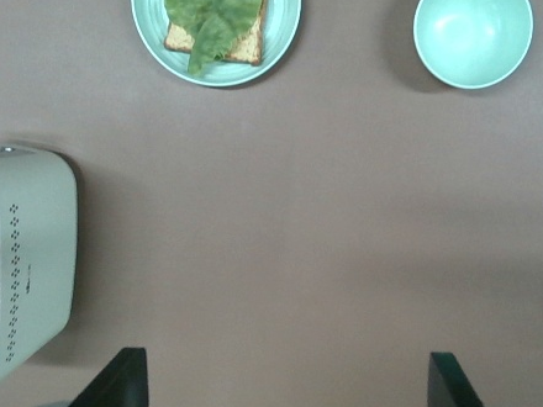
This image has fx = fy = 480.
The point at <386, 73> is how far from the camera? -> The point at <386, 73> sits about 22.9 inches away.
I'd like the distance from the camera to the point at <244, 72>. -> That's 23.0 inches.
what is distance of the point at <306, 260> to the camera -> About 24.7 inches.
